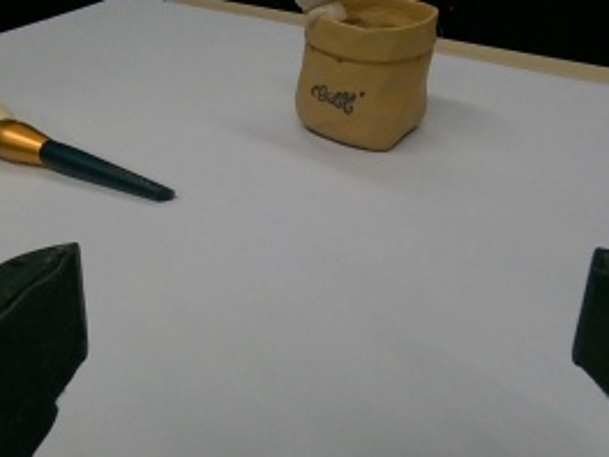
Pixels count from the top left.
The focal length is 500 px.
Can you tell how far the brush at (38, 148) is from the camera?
30.7 cm

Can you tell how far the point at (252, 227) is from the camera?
26.4 cm

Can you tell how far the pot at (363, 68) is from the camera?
28.6 cm

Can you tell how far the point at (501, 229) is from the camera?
25.5 cm

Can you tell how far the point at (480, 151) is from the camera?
31.4 cm

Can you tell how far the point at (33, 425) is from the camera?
6.9 cm

